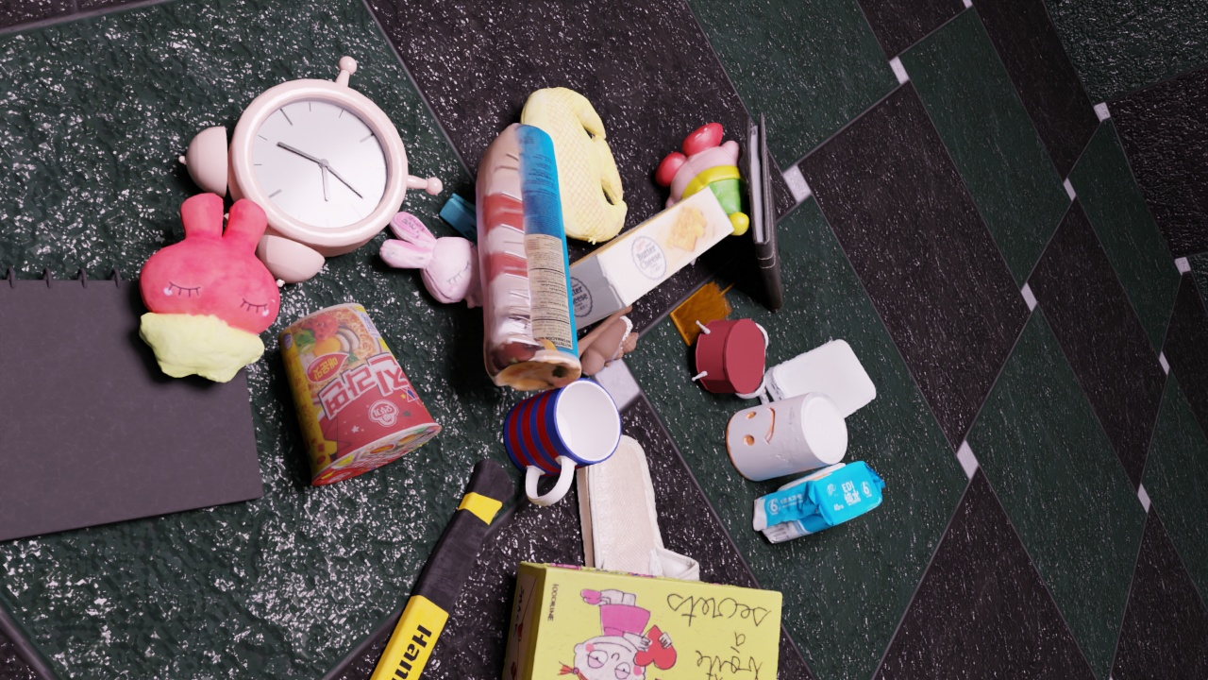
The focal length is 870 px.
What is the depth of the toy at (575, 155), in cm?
87.8
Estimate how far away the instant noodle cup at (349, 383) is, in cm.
64.1
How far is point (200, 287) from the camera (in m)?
0.574
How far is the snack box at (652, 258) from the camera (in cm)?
87.4
